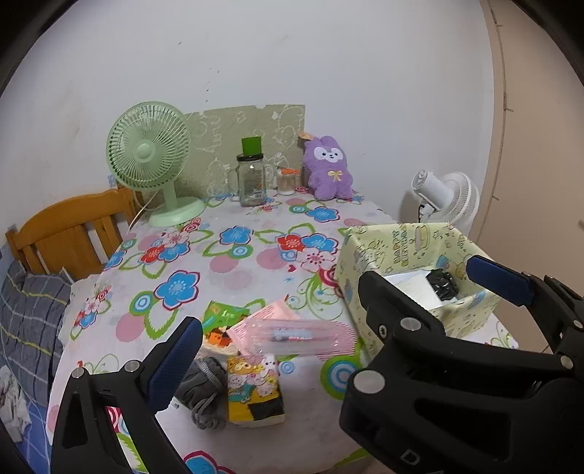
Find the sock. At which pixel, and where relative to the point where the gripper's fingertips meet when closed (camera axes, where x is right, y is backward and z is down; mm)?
(204,387), offset (-83, -41, 89)

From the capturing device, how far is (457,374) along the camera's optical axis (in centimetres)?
4.4

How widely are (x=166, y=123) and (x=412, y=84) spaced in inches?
33.43

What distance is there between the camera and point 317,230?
479 millimetres

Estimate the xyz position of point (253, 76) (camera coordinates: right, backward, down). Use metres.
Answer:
(-0.121, -0.503, -0.531)

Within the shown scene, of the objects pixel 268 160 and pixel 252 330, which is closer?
pixel 252 330

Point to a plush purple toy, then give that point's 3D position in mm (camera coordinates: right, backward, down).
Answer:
(329,170), at (99, -603, -241)

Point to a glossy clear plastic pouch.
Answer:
(292,334)

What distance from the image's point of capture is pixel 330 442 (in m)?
0.153

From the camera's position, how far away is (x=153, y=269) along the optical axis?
1.208 feet

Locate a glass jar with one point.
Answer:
(251,181)

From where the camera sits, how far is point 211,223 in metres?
0.517

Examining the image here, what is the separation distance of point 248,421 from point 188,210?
0.525 meters

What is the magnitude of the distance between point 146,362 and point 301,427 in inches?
6.69

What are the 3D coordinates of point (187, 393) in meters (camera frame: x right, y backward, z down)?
(-0.098, -0.160, 0.127)

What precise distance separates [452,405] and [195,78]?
0.773 m

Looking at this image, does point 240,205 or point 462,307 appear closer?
point 462,307

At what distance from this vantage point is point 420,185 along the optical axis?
68.2 cm

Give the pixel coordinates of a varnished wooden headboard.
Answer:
(69, 230)

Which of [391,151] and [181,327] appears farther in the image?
[391,151]

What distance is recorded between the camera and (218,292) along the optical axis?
0.324 metres

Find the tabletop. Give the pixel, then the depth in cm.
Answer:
[234,270], 36.8 cm

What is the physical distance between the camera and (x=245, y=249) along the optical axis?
420mm
